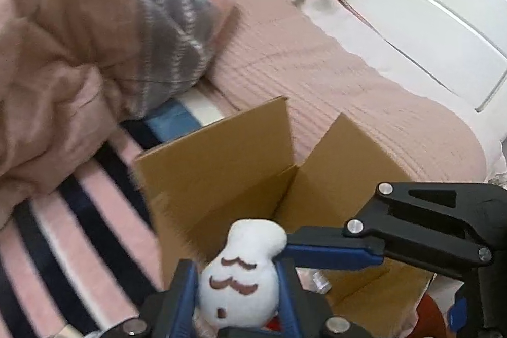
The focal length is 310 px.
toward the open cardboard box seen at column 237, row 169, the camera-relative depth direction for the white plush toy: farther
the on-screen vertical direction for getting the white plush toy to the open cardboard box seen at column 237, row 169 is up
